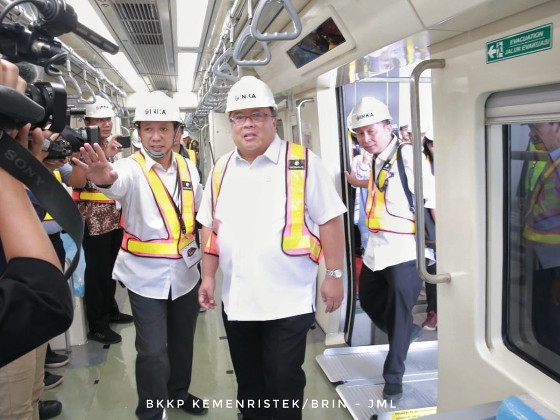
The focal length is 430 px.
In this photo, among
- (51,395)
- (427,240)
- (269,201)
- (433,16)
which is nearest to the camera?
(433,16)

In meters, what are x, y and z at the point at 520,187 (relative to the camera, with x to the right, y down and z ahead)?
(0.87, -0.08, 1.59)

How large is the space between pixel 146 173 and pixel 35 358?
3.94 ft

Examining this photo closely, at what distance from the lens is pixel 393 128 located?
5636 millimetres

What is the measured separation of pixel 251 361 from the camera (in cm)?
248

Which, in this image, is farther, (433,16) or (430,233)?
(430,233)

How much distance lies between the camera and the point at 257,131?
2.29 m

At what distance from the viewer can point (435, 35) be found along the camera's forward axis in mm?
1635

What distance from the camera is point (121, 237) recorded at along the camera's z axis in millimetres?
4204

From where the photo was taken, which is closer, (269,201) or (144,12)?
(269,201)

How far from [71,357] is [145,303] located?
5.74 feet

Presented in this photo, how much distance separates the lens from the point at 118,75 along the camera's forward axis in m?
7.27

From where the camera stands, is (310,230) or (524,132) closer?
(524,132)

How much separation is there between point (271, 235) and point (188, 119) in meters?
11.2

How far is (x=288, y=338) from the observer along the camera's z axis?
2253mm

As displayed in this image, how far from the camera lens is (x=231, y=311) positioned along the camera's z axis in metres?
2.26

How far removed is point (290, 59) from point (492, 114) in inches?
76.5

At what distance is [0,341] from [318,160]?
175 centimetres

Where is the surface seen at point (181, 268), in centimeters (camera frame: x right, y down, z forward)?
(-60, 36, 263)

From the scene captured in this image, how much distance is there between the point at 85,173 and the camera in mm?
2236

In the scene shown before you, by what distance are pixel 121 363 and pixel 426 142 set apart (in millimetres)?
3285

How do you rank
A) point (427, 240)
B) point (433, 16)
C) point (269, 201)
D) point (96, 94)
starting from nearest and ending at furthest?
point (433, 16), point (269, 201), point (427, 240), point (96, 94)

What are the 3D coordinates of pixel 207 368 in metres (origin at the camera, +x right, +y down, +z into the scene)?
(-0.60, 1.31, 3.58)
